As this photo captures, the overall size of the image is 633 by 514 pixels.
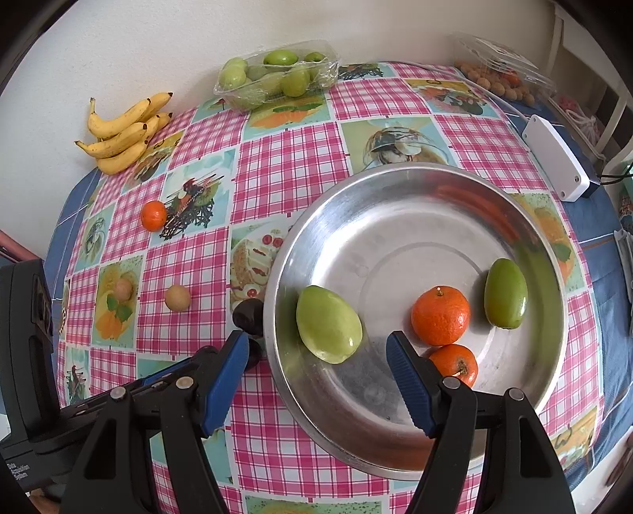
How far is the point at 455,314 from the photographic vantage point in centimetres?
13.0

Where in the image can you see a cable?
(554,158)

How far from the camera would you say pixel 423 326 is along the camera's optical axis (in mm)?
140

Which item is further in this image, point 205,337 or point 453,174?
point 205,337

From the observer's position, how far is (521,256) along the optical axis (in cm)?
15.3

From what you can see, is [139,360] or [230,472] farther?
[139,360]

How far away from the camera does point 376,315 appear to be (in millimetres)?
175

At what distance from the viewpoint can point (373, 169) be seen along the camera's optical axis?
18.0cm

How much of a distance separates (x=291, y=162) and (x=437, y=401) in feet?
0.816

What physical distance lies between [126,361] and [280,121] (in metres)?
0.352

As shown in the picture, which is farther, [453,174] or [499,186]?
[499,186]

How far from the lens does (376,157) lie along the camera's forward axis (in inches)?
8.87

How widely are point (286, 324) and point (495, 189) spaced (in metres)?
0.202

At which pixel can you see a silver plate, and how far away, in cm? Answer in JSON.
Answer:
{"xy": [395, 186], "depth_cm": 18.5}

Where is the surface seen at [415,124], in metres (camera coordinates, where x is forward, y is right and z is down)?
(0.232, 0.120, -0.175)

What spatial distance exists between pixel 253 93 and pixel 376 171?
0.758ft

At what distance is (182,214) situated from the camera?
0.829ft

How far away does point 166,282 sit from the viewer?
0.734 ft

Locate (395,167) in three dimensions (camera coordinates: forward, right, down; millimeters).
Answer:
(177, 65, -84)
